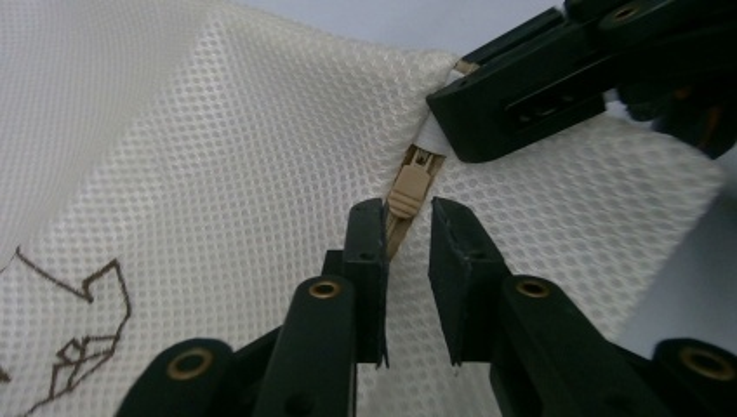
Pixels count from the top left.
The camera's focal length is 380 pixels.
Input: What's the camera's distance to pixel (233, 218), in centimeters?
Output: Somewhere near 15.7 cm.
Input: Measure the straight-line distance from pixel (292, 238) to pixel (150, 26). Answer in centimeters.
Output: Best guess: 18.2 cm.
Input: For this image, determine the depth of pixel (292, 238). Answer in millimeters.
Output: Looks like 149 mm.
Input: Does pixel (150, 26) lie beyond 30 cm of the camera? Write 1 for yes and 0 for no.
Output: 0
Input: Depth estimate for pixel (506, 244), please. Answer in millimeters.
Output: Maybe 112 mm.
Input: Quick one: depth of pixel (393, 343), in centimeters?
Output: That's 11.2 cm.
